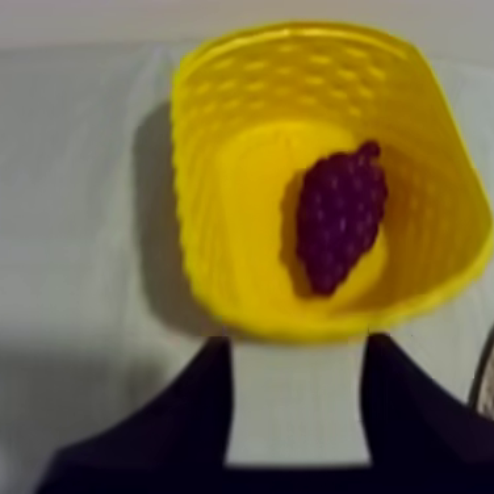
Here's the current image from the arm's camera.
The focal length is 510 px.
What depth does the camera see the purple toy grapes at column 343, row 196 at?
In camera coordinates, the purple toy grapes at column 343, row 196 has a depth of 37.0 cm.
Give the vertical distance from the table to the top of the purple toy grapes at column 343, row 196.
Measured up from the table, the highest point of the purple toy grapes at column 343, row 196 is at 5.4 cm.
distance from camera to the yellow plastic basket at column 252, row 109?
In camera coordinates, the yellow plastic basket at column 252, row 109 has a depth of 42.2 cm.
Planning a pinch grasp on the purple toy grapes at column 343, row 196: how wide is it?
The purple toy grapes at column 343, row 196 measures 6.4 cm across.
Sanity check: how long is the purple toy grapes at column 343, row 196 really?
The object referred to as the purple toy grapes at column 343, row 196 is roughly 9.8 cm long.
